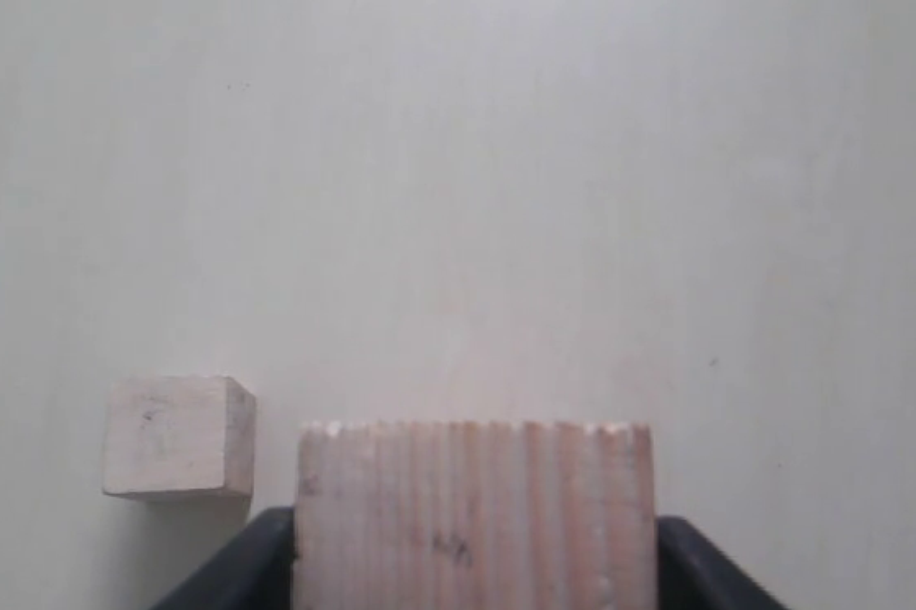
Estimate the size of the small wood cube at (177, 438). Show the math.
True size ≈ 4.9 cm
Endpoints: (107, 438), (253, 438)
Size in the image = 253 - 107 = 146 px
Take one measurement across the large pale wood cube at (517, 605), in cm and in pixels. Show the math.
True size ≈ 4.0 cm
Endpoints: (294, 605), (654, 605)
Size in the image = 654 - 294 = 360 px
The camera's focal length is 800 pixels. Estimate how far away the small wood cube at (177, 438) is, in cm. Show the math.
Depth = focal length · true size / size in the image = 800 · 4.9 / 146 = 26.8 cm
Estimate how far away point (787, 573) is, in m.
0.296
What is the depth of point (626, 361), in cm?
31.7
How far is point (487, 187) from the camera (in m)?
0.336
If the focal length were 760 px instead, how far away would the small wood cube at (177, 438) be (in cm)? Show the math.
Depth = focal length · true size / size in the image = 760 · 4.9 / 146 = 25.5 cm
